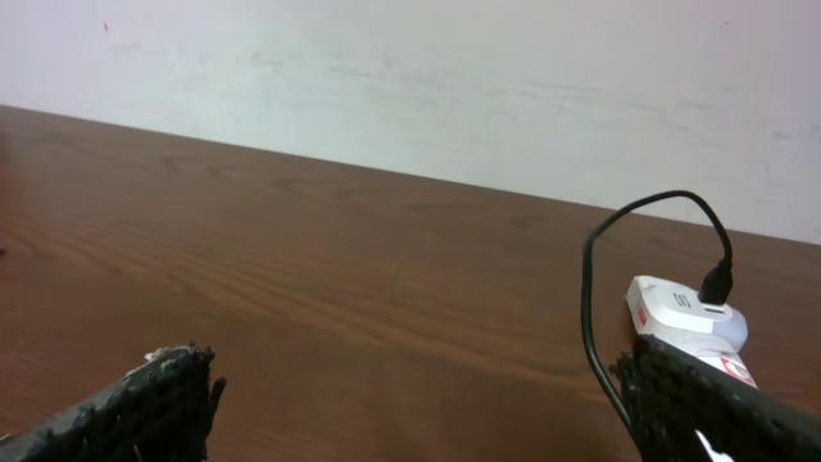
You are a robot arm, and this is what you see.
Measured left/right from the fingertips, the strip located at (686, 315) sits 0.210 m right.
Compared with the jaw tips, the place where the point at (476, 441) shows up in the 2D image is lower.
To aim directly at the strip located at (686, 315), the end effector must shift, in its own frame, down.
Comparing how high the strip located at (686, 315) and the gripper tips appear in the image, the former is higher.
